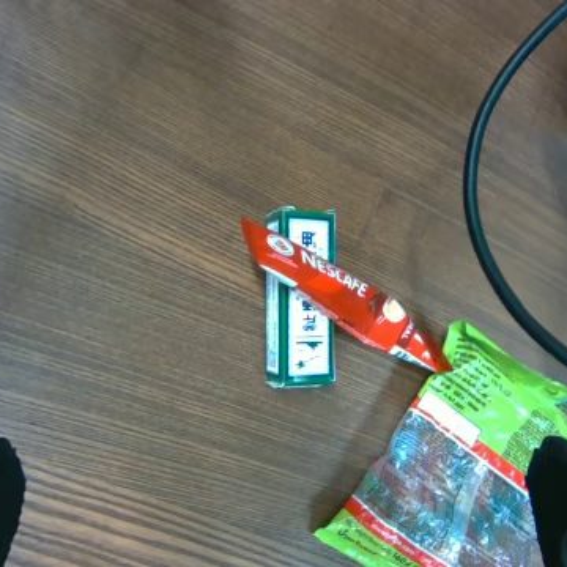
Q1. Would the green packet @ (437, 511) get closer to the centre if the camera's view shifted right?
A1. Yes

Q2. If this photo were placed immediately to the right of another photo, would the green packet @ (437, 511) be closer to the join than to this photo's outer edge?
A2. No

